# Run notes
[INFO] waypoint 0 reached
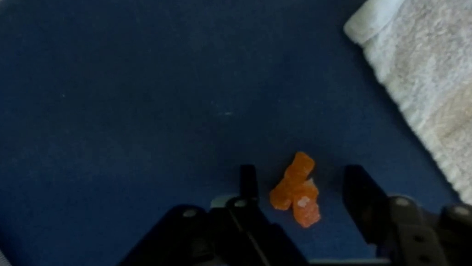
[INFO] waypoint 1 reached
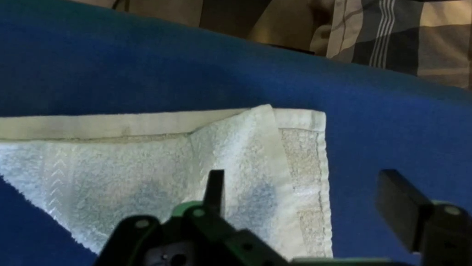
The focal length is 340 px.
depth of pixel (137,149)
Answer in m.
About 0.222 m
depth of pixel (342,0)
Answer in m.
About 0.824 m
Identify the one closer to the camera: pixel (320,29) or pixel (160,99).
Pixel (160,99)
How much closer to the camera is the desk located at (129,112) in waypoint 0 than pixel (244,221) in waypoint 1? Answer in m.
0.064 m
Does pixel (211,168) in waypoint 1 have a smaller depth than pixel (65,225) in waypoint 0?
No
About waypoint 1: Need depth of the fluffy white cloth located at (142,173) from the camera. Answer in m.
About 0.222 m
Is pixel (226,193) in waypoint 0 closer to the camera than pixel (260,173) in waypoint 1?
Yes
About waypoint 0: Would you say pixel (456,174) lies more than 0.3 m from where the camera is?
No
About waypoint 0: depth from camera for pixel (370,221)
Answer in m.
About 0.136 m
